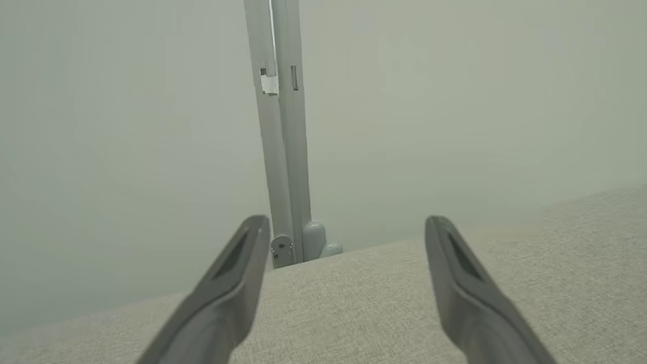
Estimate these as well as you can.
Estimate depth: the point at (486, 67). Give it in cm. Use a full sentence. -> In camera coordinates, the point at (486, 67) has a depth of 66.8 cm.
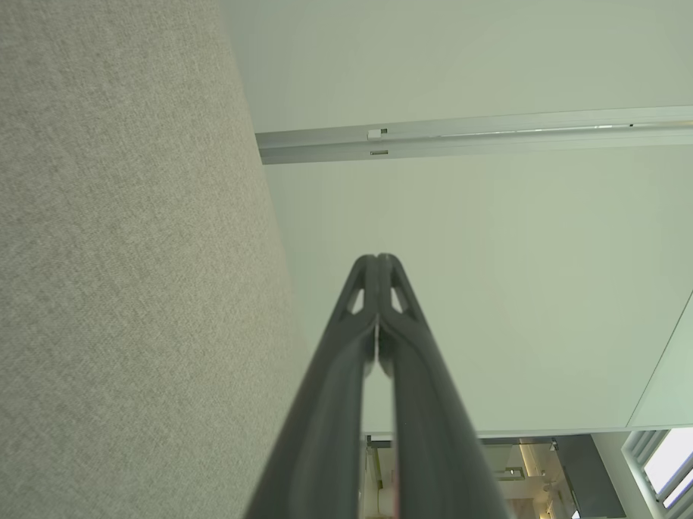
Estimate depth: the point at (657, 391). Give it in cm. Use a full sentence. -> In camera coordinates, the point at (657, 391) has a depth of 104.0 cm.
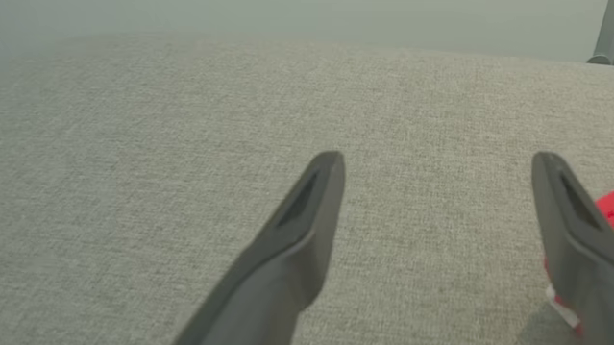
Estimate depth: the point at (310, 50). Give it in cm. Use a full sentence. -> In camera coordinates, the point at (310, 50) has a depth of 34.8 cm.
